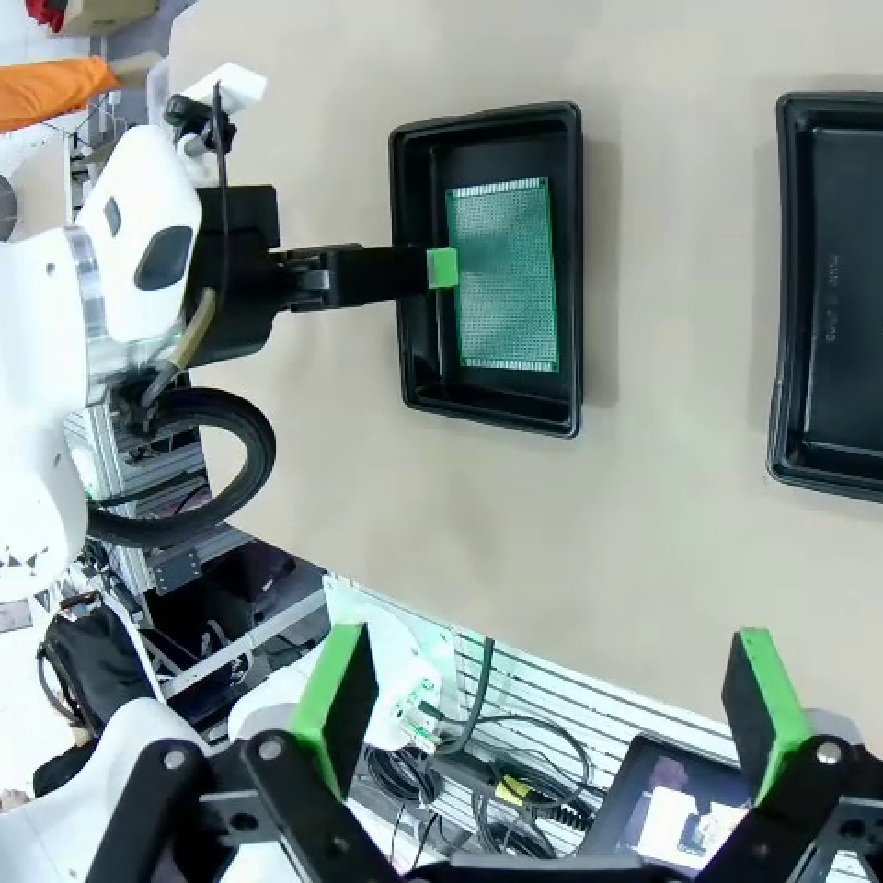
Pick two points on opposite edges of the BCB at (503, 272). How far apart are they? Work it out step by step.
Actual span ≈ 12.1 cm
Opposite edges: (496, 182), (512, 369)
Span in the image = √((512 - 496)² + (369 - 182)²) = 188 px
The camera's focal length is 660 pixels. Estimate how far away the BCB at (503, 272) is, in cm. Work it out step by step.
Distance = focal length · actual span / span in the image = 660 · 12.1 / 188 = 42.5 cm
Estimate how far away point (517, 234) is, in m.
0.391
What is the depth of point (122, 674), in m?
1.460
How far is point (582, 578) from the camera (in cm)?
45.0
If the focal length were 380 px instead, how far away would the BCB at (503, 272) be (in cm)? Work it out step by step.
Distance = focal length · actual span / span in the image = 380 · 12.1 / 188 = 24.5 cm
